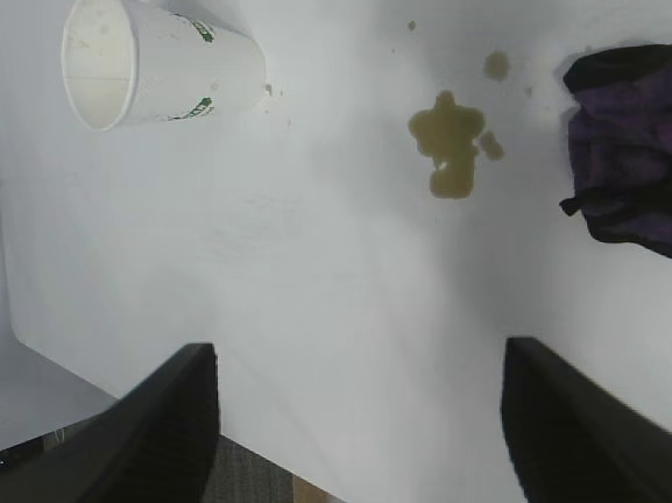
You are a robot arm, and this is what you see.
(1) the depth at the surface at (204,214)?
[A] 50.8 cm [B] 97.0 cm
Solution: A
